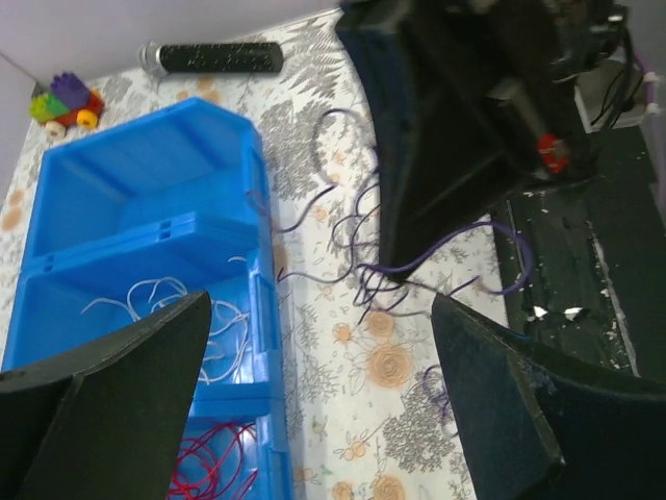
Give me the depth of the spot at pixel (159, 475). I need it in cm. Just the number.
10.5
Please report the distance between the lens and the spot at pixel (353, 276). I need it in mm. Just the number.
421
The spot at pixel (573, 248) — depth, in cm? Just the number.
37.1
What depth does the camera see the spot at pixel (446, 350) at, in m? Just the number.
0.130
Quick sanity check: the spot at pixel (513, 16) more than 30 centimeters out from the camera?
Nope.
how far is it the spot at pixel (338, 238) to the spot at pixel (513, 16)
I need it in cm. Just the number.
32.0
